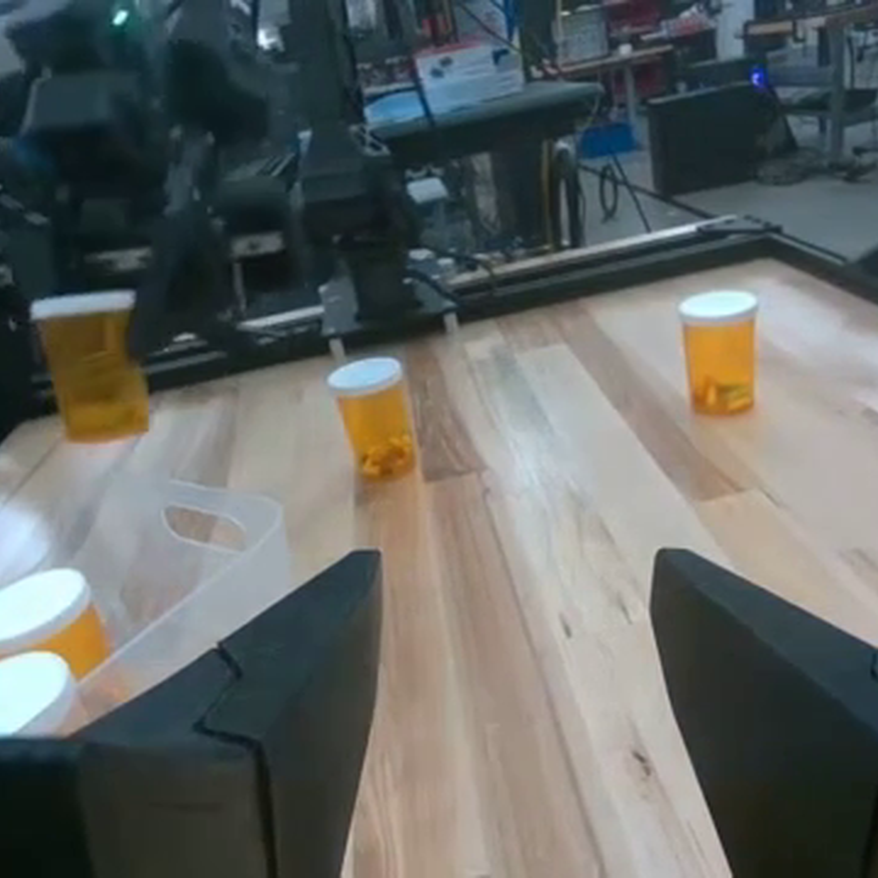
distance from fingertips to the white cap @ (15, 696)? About 217 millimeters from the white cap @ (15, 696).
